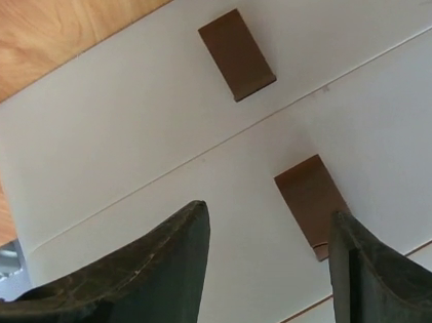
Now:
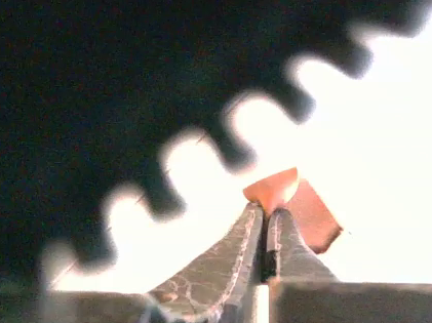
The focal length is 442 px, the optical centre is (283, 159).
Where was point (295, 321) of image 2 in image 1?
on the gripper
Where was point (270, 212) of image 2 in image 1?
moved
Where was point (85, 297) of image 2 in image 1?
on the gripper
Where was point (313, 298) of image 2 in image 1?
on the gripper
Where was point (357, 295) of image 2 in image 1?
on the gripper
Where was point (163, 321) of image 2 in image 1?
on the gripper
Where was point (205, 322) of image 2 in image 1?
on the gripper
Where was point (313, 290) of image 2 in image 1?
on the gripper
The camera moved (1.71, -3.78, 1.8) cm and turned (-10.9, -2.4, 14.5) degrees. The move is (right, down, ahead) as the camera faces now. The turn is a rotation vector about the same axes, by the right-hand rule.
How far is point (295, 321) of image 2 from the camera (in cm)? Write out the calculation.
Same point in image 1: it moves with the camera, so can't triangulate
Depth by eye ~ 3.2 cm
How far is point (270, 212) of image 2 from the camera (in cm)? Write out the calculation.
Same point in image 1: it moved, so can't triangulate
Depth by eye ~ 13.9 cm
